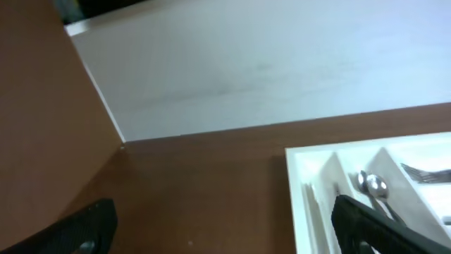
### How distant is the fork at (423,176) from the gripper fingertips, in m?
0.442

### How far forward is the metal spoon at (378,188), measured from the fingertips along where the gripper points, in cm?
23.3

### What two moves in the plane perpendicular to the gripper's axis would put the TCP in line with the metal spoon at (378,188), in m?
0.259 to the right, 0.191 down

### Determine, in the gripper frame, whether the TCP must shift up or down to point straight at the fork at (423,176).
down

